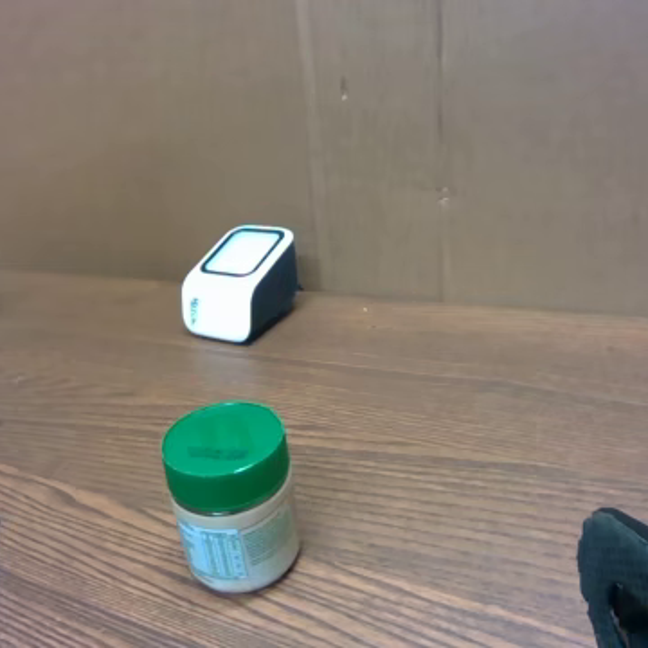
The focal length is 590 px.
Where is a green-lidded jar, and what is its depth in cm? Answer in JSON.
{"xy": [224, 443], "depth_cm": 30.4}
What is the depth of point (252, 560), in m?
0.304
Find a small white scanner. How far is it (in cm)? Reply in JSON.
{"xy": [240, 287], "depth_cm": 58.3}
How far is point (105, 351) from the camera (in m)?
0.619
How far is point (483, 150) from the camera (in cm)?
56.6
